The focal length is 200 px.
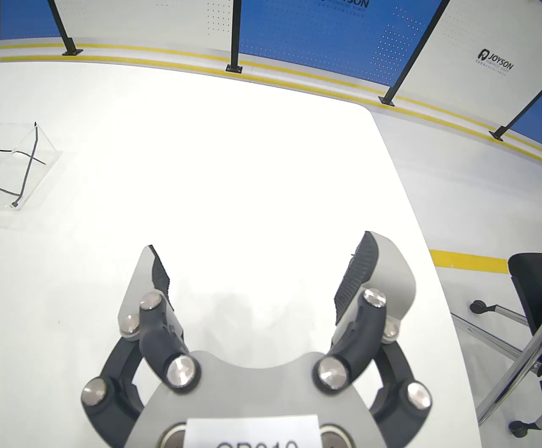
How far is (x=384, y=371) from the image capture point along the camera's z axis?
72mm

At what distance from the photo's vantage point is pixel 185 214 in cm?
23.9

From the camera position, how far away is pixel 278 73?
1.513m

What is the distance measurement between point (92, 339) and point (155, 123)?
30.4 centimetres

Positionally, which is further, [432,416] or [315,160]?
[315,160]

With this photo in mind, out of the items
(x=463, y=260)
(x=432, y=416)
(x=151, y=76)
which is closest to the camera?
(x=432, y=416)

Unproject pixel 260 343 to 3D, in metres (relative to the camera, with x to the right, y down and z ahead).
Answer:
(-0.011, 0.112, 0.174)

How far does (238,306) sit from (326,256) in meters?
0.109

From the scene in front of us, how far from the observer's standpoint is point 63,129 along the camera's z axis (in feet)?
0.961

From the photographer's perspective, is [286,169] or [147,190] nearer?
[147,190]

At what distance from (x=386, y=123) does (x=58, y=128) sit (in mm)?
2103

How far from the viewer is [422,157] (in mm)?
1564

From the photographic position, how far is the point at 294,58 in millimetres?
1434

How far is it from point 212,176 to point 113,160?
0.446 ft

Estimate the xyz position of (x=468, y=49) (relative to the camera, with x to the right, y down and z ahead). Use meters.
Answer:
(1.705, -1.410, 1.647)

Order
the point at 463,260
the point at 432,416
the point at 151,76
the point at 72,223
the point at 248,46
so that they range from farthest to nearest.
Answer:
the point at 248,46, the point at 463,260, the point at 151,76, the point at 72,223, the point at 432,416

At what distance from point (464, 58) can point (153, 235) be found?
273.5cm

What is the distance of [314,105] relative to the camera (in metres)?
0.434

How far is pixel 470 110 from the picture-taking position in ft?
6.848

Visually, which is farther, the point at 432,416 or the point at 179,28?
the point at 179,28

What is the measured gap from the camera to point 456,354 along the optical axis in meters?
0.189

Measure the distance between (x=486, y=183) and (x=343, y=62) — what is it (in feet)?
4.663

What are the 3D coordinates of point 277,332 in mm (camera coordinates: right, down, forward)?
(4, 107, 181)
